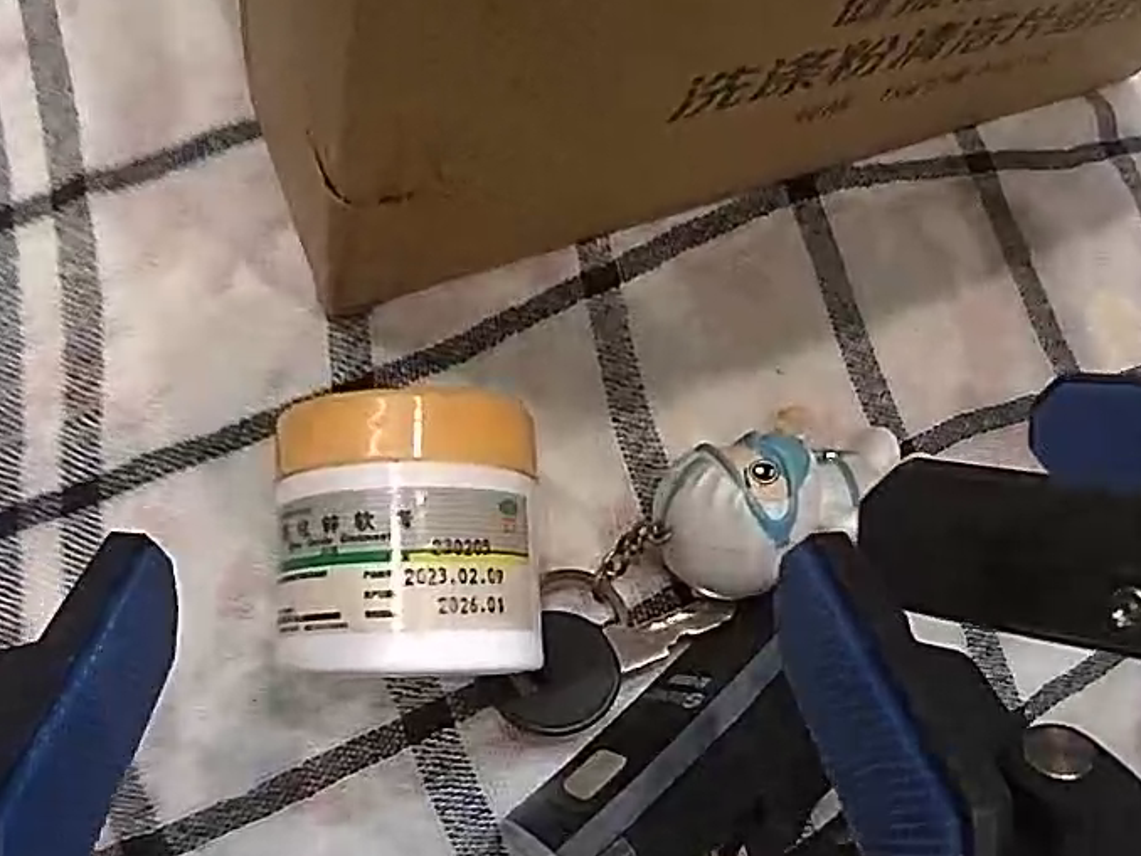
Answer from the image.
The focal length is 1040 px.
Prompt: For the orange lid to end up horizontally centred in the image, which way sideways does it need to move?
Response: Right

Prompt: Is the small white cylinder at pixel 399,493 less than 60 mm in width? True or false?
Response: True

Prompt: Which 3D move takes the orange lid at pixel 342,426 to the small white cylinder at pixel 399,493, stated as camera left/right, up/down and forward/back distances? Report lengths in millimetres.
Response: Right: 8 mm / down: 8 mm / back: 5 mm

